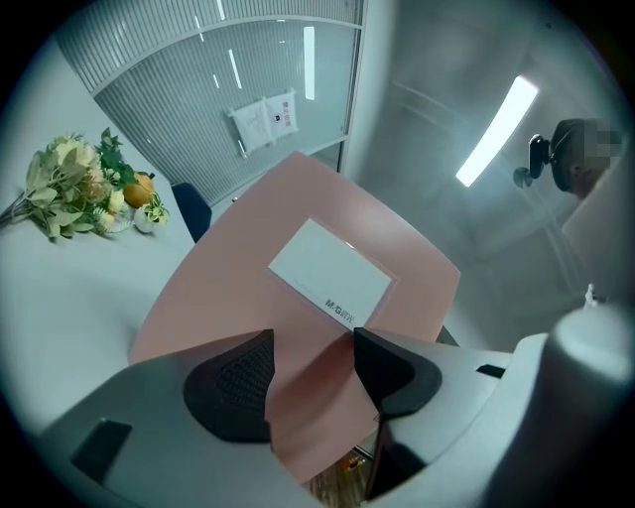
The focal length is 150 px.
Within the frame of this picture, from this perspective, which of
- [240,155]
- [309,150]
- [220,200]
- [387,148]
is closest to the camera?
[240,155]

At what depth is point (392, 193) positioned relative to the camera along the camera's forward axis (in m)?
2.530

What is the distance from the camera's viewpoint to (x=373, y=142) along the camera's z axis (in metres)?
1.786

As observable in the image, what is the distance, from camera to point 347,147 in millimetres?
1581

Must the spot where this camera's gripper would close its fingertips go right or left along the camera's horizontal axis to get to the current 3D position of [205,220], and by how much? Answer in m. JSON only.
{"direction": "left", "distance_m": 0.734}

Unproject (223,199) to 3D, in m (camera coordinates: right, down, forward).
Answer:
(-0.765, -0.475, 1.092)

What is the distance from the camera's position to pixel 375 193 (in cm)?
265.6

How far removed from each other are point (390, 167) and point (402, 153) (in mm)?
389

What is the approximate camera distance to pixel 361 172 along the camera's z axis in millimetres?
2244

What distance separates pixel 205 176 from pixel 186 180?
144 millimetres

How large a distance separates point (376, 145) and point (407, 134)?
482 millimetres

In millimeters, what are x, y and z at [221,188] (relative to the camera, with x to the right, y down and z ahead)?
(-751, -552, 1025)

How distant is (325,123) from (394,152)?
4.675ft

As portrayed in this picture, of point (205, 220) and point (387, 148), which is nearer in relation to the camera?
point (205, 220)

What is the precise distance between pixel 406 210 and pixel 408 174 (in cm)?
66.3

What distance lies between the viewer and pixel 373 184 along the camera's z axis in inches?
105.39

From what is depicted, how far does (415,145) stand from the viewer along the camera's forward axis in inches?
61.83

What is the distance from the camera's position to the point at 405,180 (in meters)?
2.178

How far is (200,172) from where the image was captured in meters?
0.807

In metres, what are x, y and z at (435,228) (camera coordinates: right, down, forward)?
(2.115, -0.501, 2.227)

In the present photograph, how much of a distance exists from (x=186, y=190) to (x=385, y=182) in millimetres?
2973

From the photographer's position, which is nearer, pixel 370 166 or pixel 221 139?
pixel 221 139

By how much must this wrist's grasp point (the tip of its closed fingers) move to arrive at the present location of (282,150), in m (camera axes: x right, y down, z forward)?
(-0.296, -0.976, 1.011)

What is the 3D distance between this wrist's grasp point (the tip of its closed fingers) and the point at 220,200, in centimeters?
135.8

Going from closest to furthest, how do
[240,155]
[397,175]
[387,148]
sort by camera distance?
[240,155]
[387,148]
[397,175]

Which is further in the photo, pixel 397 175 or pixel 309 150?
pixel 397 175
